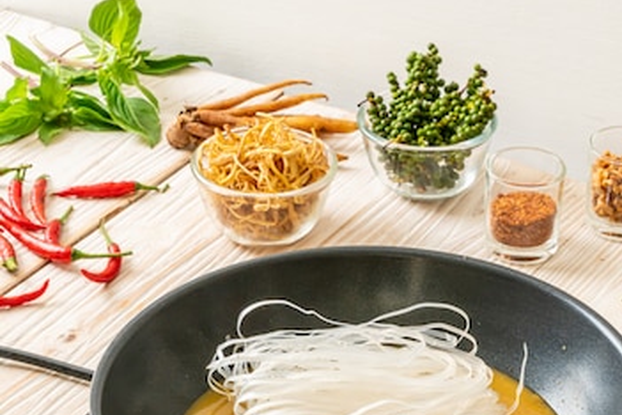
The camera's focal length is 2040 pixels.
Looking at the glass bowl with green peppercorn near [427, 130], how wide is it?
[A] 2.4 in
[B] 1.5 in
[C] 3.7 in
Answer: C
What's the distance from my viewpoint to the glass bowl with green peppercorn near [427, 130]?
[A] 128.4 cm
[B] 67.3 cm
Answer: A
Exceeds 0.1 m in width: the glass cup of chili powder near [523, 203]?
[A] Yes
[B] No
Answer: B
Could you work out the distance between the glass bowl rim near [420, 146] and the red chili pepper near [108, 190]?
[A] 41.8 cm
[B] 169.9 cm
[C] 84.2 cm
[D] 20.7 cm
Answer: D
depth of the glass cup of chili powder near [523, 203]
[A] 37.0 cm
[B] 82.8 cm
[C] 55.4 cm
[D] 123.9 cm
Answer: D
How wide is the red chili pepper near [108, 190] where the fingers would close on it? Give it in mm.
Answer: 9 mm
